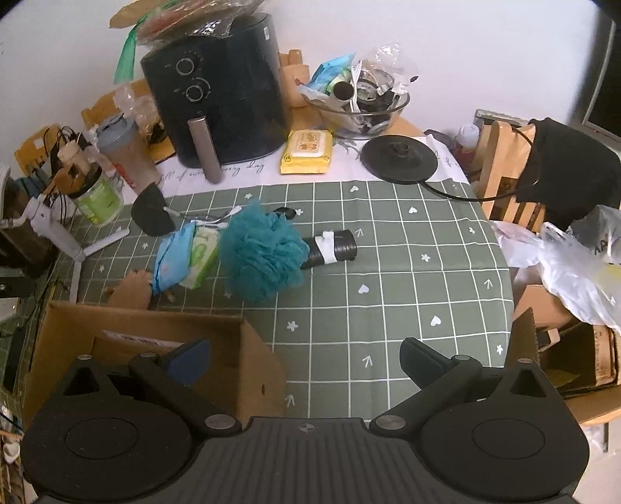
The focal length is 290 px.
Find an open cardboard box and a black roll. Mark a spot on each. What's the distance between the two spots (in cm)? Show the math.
Open cardboard box: at (256, 361), depth ≈ 22.2 cm
Black roll: at (332, 248), depth ≈ 39.8 cm
Difference across the image ≈ 12.6 cm
Depth difference = 39.8 − 22.2 = 17.6 cm
Distance = √(difference across the image² + depth difference²) = √(12.6² + 17.6²) = 21.6 cm
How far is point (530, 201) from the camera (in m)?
0.459
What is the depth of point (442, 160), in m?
0.512
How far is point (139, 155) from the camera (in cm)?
48.0
